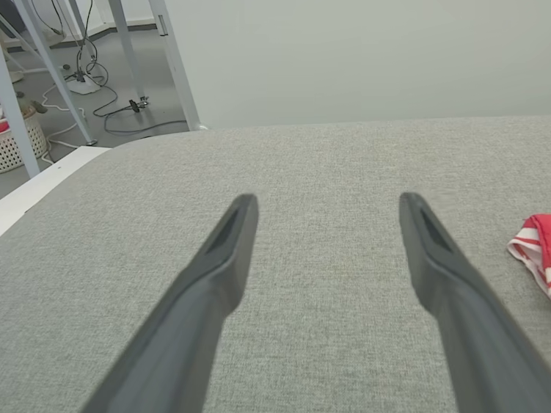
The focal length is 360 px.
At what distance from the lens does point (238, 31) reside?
599 mm

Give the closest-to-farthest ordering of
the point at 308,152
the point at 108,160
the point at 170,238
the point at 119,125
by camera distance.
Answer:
the point at 170,238, the point at 308,152, the point at 108,160, the point at 119,125

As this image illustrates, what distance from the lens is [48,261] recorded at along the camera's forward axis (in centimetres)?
30.6

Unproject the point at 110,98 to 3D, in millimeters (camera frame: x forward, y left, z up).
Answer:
(1723, 773, 512)

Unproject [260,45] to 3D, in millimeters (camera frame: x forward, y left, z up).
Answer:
(604, 25, 281)

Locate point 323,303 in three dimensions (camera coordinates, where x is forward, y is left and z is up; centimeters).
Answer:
(21.9, -3.0, -5.8)

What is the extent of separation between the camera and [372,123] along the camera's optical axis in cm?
41.1

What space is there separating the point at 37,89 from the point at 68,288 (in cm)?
213.6

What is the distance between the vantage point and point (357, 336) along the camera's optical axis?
20.0 centimetres

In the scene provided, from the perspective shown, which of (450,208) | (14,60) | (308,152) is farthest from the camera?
(14,60)

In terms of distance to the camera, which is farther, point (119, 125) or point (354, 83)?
point (119, 125)

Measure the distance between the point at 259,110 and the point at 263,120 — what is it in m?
0.022

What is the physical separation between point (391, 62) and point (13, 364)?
1.947 ft

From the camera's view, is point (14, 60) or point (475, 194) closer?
point (475, 194)

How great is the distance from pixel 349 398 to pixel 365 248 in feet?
0.320

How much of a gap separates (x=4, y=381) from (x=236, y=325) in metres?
0.140

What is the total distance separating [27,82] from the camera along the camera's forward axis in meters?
2.094

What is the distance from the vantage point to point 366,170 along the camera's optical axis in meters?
0.316

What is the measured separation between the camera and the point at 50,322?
253 mm

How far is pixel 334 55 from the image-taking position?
0.584 meters

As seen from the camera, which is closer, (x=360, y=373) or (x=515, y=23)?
(x=360, y=373)

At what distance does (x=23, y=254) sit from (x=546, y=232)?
1.300 ft

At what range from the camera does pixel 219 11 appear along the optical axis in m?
0.585
